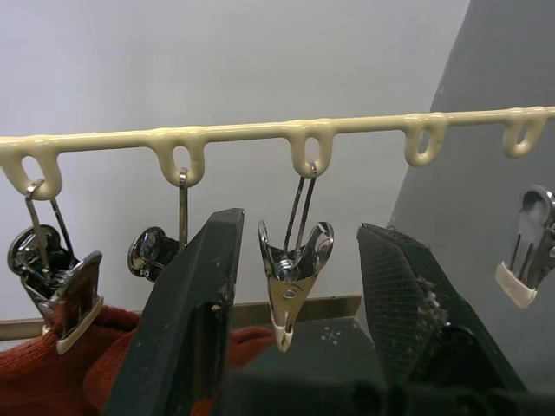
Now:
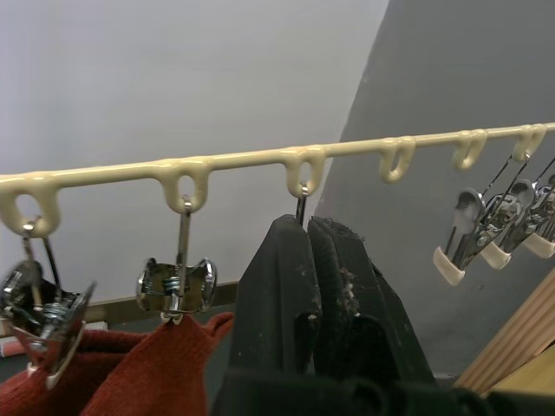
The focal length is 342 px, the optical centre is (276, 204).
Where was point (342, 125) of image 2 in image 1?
hidden
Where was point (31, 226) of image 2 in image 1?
moved
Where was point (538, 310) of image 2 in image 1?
out of view
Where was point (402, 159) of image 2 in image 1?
moved
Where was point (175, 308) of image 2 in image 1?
moved
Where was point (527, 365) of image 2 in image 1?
out of view
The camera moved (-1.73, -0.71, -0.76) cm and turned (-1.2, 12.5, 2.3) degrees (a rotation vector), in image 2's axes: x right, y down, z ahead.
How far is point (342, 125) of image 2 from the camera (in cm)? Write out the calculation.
Match in image 1: hidden, so can't triangulate
Depth ≈ 93.6 cm
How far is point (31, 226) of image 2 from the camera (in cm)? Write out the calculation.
Match in image 1: it moved, so can't triangulate
Depth ≈ 10.5 cm
